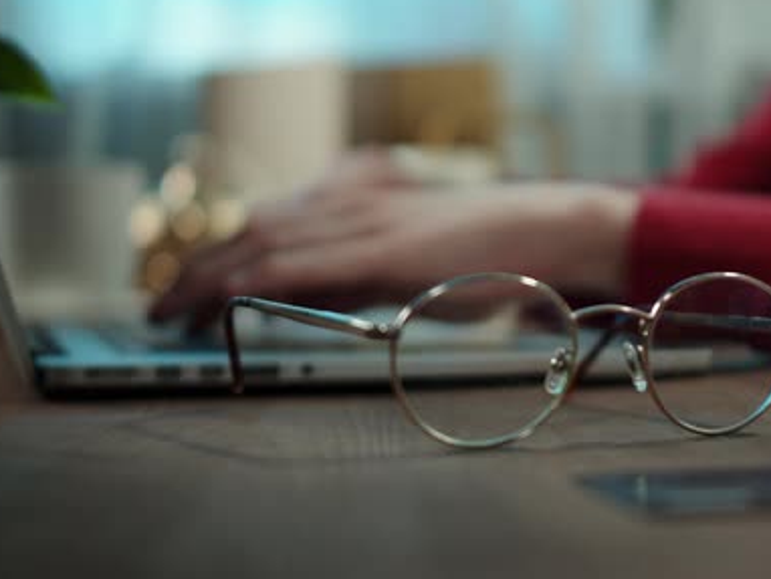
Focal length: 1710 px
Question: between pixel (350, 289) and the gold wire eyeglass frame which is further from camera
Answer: Pixel (350, 289).

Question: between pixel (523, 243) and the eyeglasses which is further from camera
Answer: Pixel (523, 243).

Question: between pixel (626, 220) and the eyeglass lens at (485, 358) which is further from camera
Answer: Pixel (626, 220).

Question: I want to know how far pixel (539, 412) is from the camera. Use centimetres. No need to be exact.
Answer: 48 centimeters.

